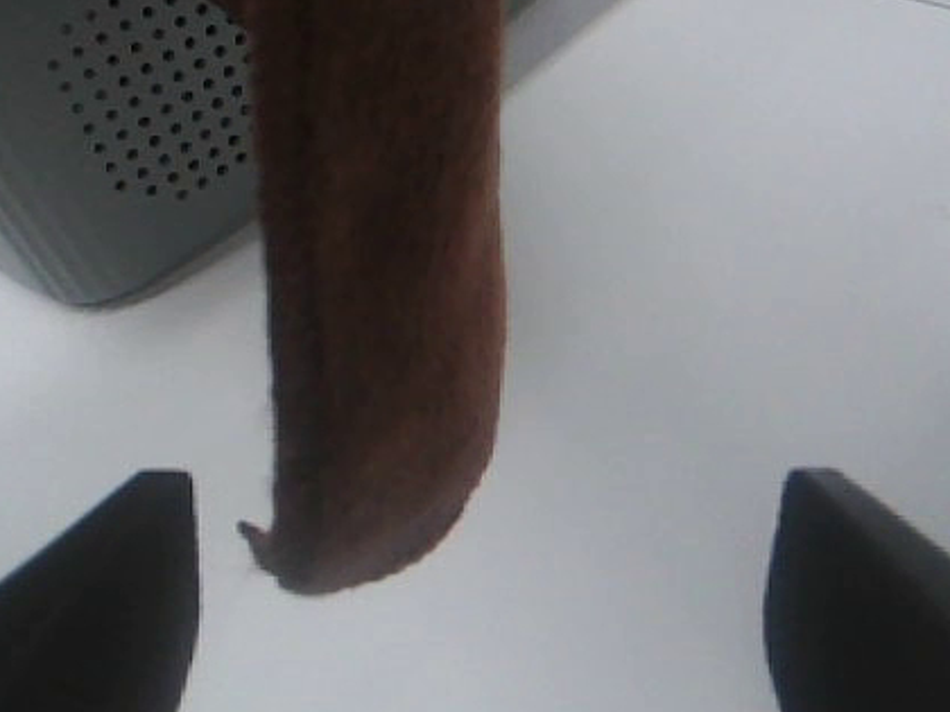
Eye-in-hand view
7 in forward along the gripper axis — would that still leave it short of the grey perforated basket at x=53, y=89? yep
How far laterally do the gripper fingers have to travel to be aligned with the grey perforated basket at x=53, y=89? Should be 136 mm to the left.
